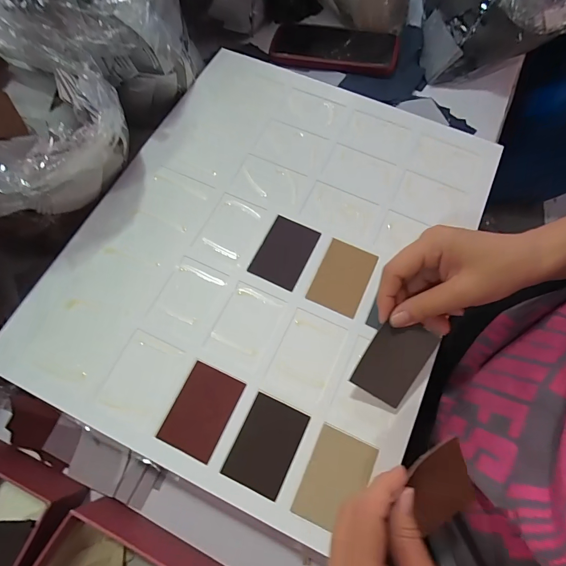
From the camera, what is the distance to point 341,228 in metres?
0.346

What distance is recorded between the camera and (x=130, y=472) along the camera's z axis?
11.80 inches

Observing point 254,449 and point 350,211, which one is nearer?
point 254,449

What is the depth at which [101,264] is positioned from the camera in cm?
32.6

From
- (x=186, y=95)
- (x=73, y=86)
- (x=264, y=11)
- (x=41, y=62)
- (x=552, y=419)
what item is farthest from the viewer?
(x=264, y=11)

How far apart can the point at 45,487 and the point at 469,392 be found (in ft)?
1.177

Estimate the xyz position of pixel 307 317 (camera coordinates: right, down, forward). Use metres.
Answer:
(0.022, 0.032, 0.314)

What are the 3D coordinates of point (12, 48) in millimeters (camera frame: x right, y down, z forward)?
(-244, -211, 319)

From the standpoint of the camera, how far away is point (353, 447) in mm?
277

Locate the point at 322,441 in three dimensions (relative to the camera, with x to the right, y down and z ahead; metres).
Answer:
(0.032, 0.129, 0.277)

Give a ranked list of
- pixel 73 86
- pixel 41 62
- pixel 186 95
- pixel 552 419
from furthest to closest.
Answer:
pixel 186 95, pixel 41 62, pixel 73 86, pixel 552 419

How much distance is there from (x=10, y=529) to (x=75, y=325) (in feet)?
0.582

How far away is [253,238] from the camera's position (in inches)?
13.49

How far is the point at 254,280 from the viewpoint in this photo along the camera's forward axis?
32.6 centimetres

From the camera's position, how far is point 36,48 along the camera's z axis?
32.3cm

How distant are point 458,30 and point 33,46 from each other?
473 millimetres

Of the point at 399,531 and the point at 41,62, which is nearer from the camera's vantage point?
the point at 399,531

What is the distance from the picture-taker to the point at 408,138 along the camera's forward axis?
38.5 centimetres

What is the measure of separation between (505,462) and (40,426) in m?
0.388

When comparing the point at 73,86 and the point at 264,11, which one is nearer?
the point at 73,86

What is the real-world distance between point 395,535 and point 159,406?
0.636ft

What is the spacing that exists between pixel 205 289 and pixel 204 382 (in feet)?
0.279

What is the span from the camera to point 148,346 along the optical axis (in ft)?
0.992
